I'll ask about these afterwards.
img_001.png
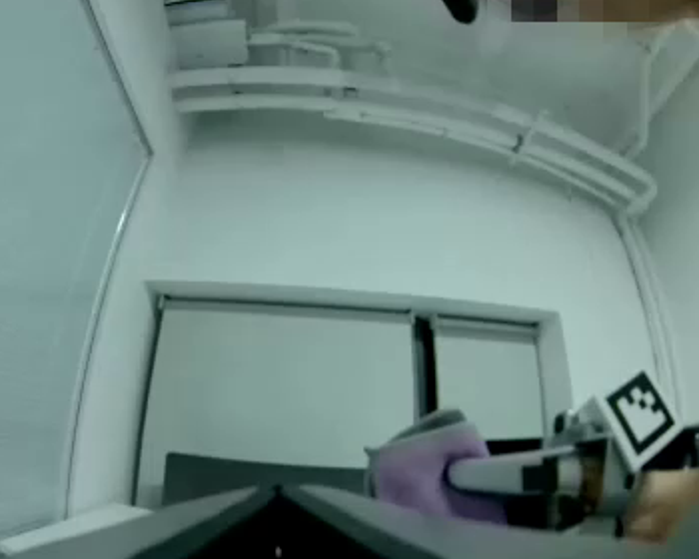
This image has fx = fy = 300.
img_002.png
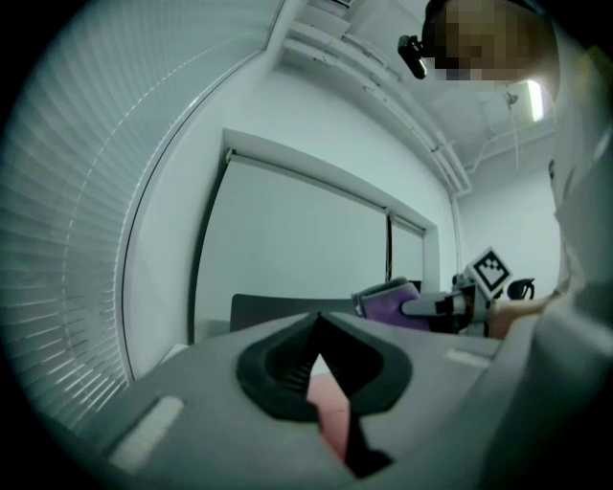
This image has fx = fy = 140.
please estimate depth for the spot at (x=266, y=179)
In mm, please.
884
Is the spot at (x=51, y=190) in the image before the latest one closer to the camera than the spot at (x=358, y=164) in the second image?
yes
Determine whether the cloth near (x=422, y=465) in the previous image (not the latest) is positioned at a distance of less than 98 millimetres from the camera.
no
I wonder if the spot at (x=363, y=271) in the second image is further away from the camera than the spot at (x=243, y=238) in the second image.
yes
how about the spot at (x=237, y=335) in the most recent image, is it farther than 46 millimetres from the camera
yes
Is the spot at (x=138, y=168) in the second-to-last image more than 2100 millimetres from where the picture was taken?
no
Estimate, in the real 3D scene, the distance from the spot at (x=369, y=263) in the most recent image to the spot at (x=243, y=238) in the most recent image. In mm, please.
972
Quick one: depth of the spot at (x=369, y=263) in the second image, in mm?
1160
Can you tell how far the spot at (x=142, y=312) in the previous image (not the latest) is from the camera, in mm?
1333
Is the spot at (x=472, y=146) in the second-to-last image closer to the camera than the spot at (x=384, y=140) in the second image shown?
no
